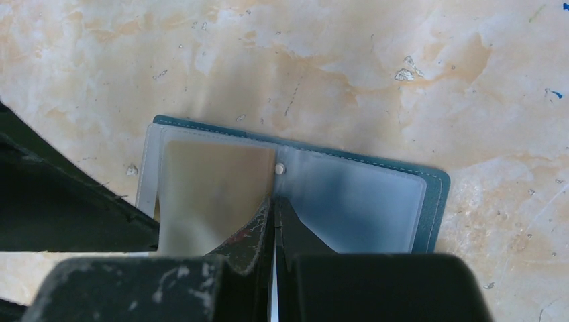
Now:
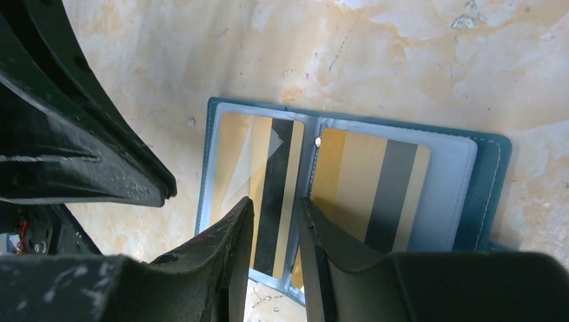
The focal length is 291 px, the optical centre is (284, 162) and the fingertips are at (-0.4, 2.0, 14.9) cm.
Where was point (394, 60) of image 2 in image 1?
[347, 107]
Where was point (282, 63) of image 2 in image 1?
[234, 108]
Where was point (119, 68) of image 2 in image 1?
[26, 109]
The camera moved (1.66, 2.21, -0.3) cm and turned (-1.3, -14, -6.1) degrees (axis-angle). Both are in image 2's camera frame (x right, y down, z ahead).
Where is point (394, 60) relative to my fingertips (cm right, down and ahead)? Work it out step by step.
In image 1: (347, 107)
Lens distortion: small
With the camera's turn undone = (347, 107) rotated by (1.3, 14, 6.1) degrees = (434, 106)
Parallax in y = 106 - 60 = 46 px
Pixels from centre = 106 - 162 = -56 px
Depth = (focal length × move down - pixels from centre × move ahead) / parallax = (291 × 2.21 - (-56) × (-0.3)) / 46 = (643.11 - 16.8) / 46 = 626.31 / 46 = 13.6 cm
Right of the camera = (x - centre x) × depth / focal length = (394 - 284) × 13.6 / 291 = 5.1 cm
Down from the camera = (y - centre y) × depth / focal length = (60 - 162) × 13.6 / 291 = -4.8 cm
Offset = (right, down, depth) - fingertips = (5.1, -4.8, 13.6) - (-0.4, 2.0, 14.9) = (5.5, -6.8, -1.3) cm
Would the fingertips close on that exact spot? no
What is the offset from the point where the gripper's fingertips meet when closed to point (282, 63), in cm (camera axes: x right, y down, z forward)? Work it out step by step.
In image 1: (234, 108)
Lens distortion: small
With the camera's turn undone = (234, 108) rotated by (1.3, 14, 6.1) degrees = (312, 100)
Parallax in y = 100 - 63 = 37 px
Pixels from centre = 100 - 162 = -62 px
Depth = (focal length × move down - pixels from centre × move ahead) / parallax = (291 × 2.21 - (-62) × (-0.3)) / 37 = (643.11 - 18.6) / 37 = 624.51 / 37 = 16.9 cm
Right of the camera = (x - centre x) × depth / focal length = (282 - 284) × 16.9 / 291 = -0.1 cm
Down from the camera = (y - centre y) × depth / focal length = (63 - 162) × 16.9 / 291 = -5.7 cm
Offset = (right, down, depth) - fingertips = (-0.1, -5.7, 16.9) - (-0.4, 2.0, 14.9) = (0.3, -7.7, 2.0) cm
Would the fingertips close on that exact spot? no
